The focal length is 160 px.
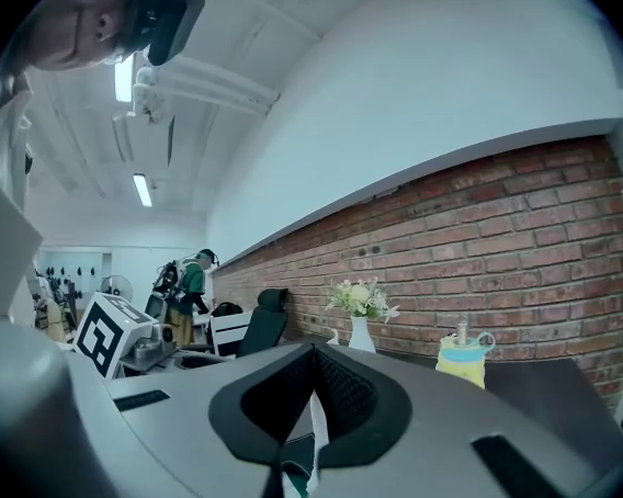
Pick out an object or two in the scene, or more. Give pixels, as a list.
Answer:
- tissue (317, 429)

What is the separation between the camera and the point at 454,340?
0.887 ft

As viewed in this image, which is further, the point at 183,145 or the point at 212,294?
the point at 212,294

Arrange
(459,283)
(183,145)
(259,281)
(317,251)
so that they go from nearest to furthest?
(459,283)
(317,251)
(259,281)
(183,145)

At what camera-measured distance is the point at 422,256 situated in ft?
1.793

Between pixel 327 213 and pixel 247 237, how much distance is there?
958 millimetres

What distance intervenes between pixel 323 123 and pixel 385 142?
1.480 ft

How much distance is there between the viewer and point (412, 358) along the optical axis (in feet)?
1.620

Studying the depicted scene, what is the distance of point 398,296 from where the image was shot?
23.67 inches

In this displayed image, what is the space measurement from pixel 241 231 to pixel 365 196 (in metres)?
1.344

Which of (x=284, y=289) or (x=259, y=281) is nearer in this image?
(x=284, y=289)

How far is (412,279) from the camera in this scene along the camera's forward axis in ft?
1.861

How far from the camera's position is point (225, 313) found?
130.1 cm

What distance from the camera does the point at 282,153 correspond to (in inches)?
44.29

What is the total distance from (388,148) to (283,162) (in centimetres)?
77.3

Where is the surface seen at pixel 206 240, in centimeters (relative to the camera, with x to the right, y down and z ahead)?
(-248.9, -22.3, 362.6)

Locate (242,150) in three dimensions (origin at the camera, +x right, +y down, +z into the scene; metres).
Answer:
(-0.884, -1.269, 1.921)

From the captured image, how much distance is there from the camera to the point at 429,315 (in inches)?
19.76
